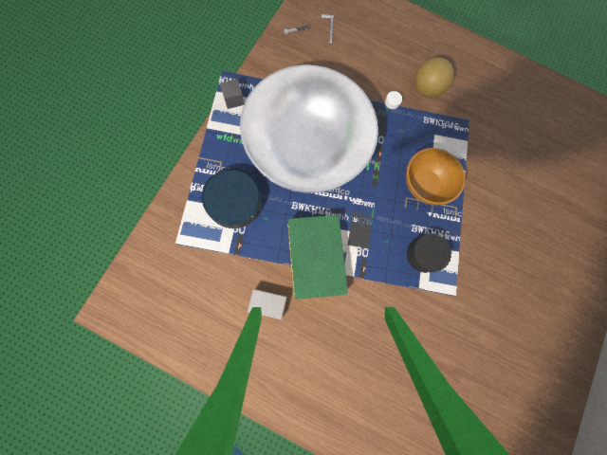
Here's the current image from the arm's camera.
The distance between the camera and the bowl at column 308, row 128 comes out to 51.9 cm.
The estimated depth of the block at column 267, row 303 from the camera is 43.6 cm.
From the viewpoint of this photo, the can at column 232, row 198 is 45.5 cm away.
